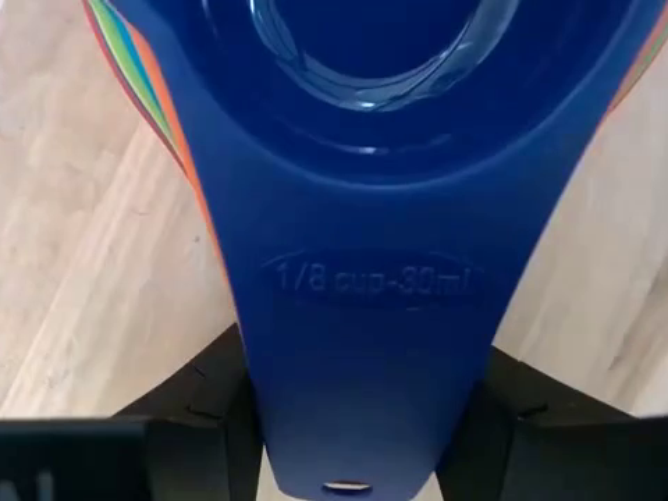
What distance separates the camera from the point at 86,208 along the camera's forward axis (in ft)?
0.373

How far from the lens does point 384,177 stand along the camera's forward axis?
5.4cm

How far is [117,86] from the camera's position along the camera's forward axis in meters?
0.115

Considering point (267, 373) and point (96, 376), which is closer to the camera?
point (267, 373)

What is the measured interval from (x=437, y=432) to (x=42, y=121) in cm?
12.1

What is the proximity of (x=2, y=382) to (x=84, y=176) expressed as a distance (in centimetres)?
5.9

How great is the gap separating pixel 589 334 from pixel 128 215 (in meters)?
0.123

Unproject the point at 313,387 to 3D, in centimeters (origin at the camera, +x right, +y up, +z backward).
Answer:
(-0.3, -2.3, -7.4)

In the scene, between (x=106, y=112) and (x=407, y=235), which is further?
(x=106, y=112)

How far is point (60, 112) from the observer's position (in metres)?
0.114

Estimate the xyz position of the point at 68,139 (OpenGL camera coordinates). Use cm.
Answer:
(-7.0, 2.9, -11.4)

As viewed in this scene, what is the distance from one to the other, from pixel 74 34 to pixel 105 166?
0.037m

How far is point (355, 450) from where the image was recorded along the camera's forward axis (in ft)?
0.286

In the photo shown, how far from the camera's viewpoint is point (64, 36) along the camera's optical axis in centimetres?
11.4

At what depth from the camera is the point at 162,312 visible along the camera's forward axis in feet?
0.375

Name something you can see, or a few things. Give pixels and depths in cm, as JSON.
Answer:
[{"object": "dark blue handle", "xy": [372, 306], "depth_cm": 6.3}]

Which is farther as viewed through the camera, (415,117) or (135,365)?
(135,365)

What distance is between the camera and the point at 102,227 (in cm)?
11.4
